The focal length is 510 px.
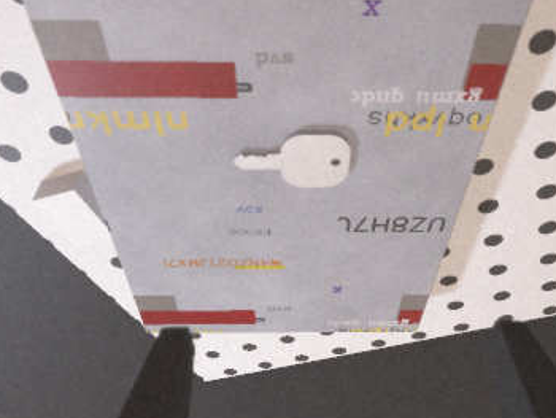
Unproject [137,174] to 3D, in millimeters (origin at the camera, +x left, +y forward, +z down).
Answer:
(57, 209, -14)

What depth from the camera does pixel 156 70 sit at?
174 mm

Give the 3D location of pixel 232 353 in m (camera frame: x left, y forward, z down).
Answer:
(0.031, 0.358, 0.101)

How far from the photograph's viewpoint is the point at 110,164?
0.206 meters

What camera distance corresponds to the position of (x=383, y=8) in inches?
6.17

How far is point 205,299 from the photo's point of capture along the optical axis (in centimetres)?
27.4

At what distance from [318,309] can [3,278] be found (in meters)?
0.180

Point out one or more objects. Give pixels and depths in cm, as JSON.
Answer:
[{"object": "book", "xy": [269, 58], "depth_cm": 17.0}, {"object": "key", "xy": [305, 158], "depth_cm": 19.8}, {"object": "block", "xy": [72, 207], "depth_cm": 23.4}]

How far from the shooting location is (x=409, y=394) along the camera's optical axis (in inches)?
15.95

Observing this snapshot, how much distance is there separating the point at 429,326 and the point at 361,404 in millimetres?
125

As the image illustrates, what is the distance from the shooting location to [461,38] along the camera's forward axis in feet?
0.536

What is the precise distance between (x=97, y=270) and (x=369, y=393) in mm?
235

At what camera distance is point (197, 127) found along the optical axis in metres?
0.192

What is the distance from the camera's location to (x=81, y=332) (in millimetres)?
340
